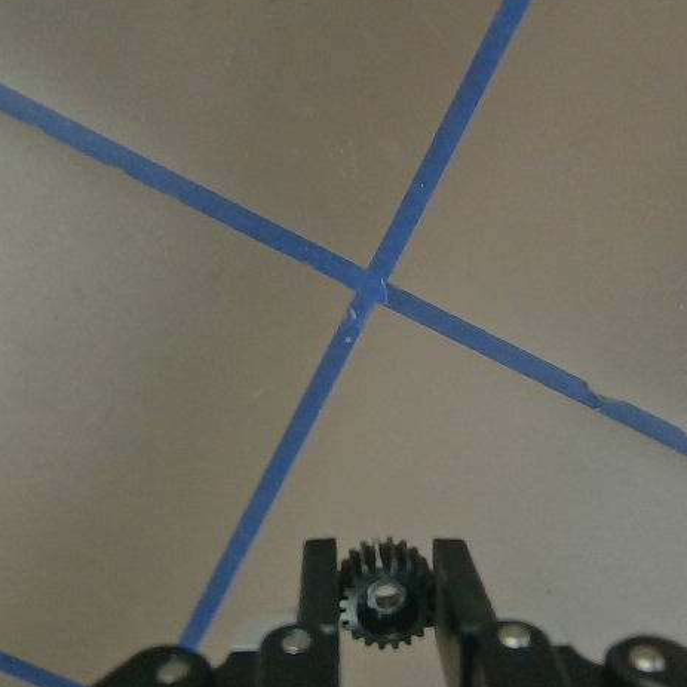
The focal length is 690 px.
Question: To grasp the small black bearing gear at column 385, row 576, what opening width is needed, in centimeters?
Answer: 1.8 centimeters.

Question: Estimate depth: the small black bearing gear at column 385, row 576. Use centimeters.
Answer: 14.3 centimeters.

